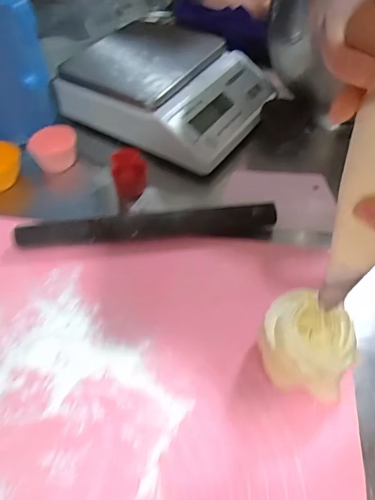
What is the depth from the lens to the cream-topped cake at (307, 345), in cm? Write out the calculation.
Opposite edges: (312, 289), (312, 396)
Real size parallel to the image plane ~ 8.2 cm
Size in the image = 396 - 289 = 107 px
Focal length ~ 400 px
Distance from the camera = focal length * real size / size in the image = 400 * 8.2 / 107 = 30.7 cm
